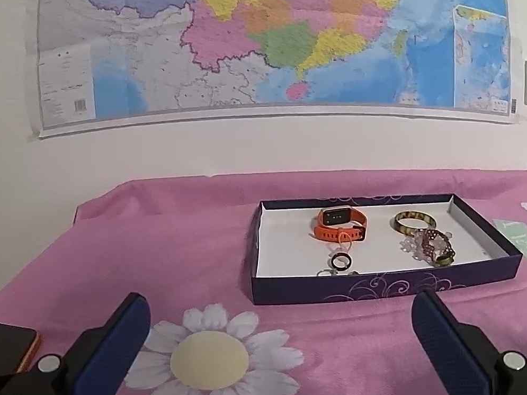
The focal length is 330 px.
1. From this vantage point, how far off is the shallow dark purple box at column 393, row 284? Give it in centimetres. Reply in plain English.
In this image, the depth of the shallow dark purple box at column 393, row 284 is roughly 28.8 cm.
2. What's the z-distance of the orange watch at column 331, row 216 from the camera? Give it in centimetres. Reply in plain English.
The distance between the lens and the orange watch at column 331, row 216 is 43.6 cm.
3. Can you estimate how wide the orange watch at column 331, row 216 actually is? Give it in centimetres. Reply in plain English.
In reality, the orange watch at column 331, row 216 is 6.8 cm wide.
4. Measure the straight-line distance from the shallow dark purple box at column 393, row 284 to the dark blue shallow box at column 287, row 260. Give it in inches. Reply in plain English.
The estimated distance from the dark blue shallow box at column 287, row 260 to the shallow dark purple box at column 393, row 284 is 5.0 in.
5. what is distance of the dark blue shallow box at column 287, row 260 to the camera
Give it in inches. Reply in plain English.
The distance between the lens and the dark blue shallow box at column 287, row 260 is 14.5 in.
